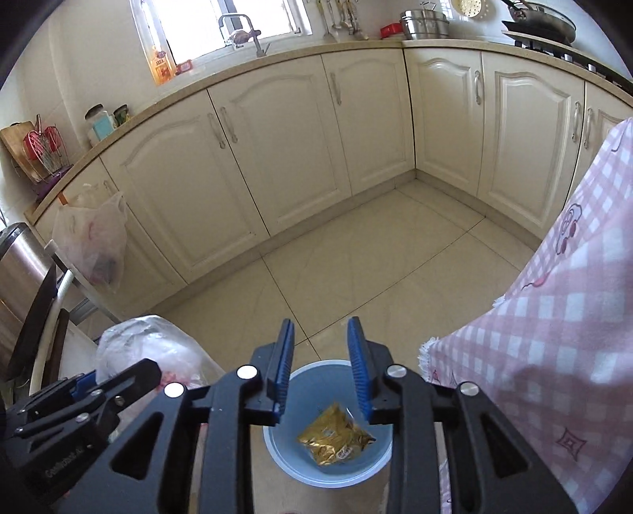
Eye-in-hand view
**Question:** Can you tell how far the light blue bin at column 277, row 447 is from the camera?
A) 13.4 inches
B) 20.4 inches
**Answer:** A

**Question:** Can you tell how far the spot at column 359, row 298 is from the camera?
A) 15.9 inches
B) 7.8 inches
C) 32.7 inches
**Answer:** C

**Question:** Can you tell how far the spot at column 154, row 305 is from the camera?
A) 36.4 inches
B) 12.9 inches
C) 21.7 inches
D) 7.7 inches
**Answer:** A

